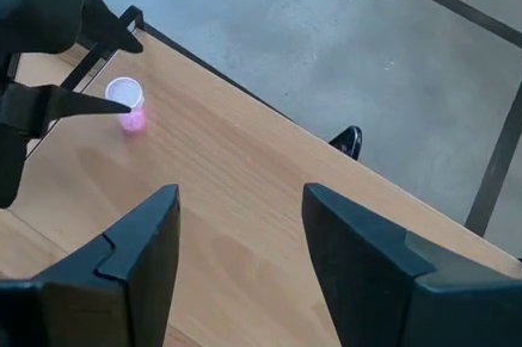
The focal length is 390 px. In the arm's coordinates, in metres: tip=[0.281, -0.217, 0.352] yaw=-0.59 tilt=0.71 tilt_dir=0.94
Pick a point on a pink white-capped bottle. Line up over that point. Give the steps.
Pink white-capped bottle: pixel (124, 90)
Going straight down, the gripper lands at: (215, 248)
Gap right in the image ~ -0.069 m
Gap up in the image ~ 0.108 m
Image right, in the arm's axes = (cos(yaw), sin(yaw)) = (cos(-0.59), sin(-0.59)) = (0.831, -0.556)
Image up, in the arm's axes = (-sin(yaw), cos(yaw)) = (0.556, 0.831)
Move = gap right * image right + gap up * image up = -0.069 * (0.831, -0.556) + 0.108 * (0.556, 0.831) = (0.003, 0.128) m
Goal = tip + move = (0.281, -0.217) + (0.003, 0.128) = (0.284, -0.089) m
Length of the move = sqrt(0.003**2 + 0.128**2) = 0.128 m
Lined up before moving (within 0.02 m)? 0.128 >= 0.02, so no
